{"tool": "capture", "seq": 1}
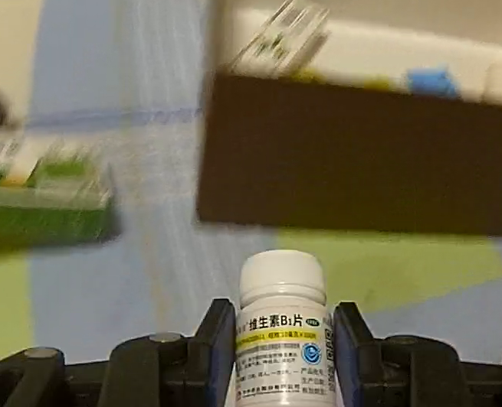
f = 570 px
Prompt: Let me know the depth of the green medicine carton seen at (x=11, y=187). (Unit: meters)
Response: Approx. 0.287 meters.

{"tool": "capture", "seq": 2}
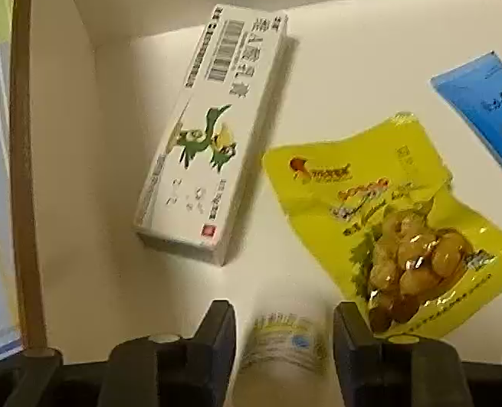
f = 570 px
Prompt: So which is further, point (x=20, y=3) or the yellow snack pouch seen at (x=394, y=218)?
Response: The yellow snack pouch seen at (x=394, y=218).

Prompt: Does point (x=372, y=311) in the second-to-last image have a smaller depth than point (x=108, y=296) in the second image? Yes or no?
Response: No.

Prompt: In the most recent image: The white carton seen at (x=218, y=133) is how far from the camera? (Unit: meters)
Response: Approx. 0.249 meters.

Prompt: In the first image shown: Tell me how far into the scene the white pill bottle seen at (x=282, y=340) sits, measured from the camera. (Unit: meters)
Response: Approx. 0.136 meters.

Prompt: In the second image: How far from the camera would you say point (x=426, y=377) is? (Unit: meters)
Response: Approx. 0.089 meters.

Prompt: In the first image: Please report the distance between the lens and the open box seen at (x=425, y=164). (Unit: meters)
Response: Approx. 0.307 meters.

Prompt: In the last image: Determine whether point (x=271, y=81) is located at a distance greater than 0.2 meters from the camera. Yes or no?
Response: Yes.

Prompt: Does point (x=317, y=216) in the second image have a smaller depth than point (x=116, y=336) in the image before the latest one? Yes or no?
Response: Yes.

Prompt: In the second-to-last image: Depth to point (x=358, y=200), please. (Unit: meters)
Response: Approx. 0.329 meters.

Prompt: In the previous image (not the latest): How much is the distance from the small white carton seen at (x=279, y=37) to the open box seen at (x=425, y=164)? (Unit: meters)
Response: Approx. 0.183 meters.

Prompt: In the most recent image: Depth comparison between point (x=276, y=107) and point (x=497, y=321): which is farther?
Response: Point (x=276, y=107).

